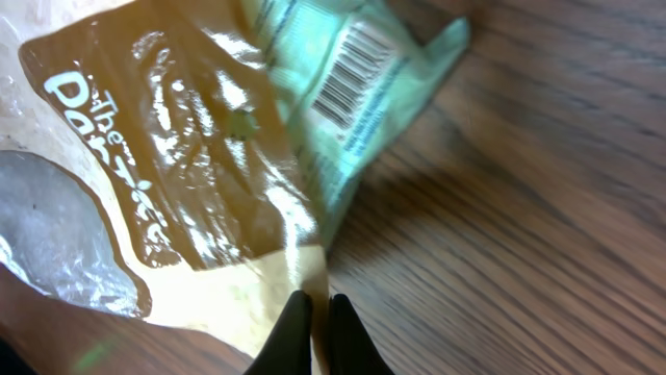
Camera-to-point at <255, 316> range?
1. 16 cm
2. 11 cm
Answer: 2
Camera-to-point at <558, 263> range?
1. 5 cm
2. 10 cm
Answer: 2
Camera-to-point at <502, 147> range?
1. 9 cm
2. 16 cm
Answer: 1
Camera-to-point at <611, 333> range?
1. 19 cm
2. 37 cm
3. 10 cm
Answer: 3
Camera-to-point at <632, 324> range?
1. 9 cm
2. 16 cm
Answer: 1
Camera-to-point at <101, 46> range?
1. 6 cm
2. 15 cm
3. 8 cm
4. 11 cm
Answer: 4
Tell me the distance from the camera to the point at <396, 299>.
1. 12 cm
2. 6 cm
Answer: 1
How far does the point at <502, 147> sit from the point at <558, 263>?
1. 2 cm
2. 4 cm
3. 8 cm
Answer: 2
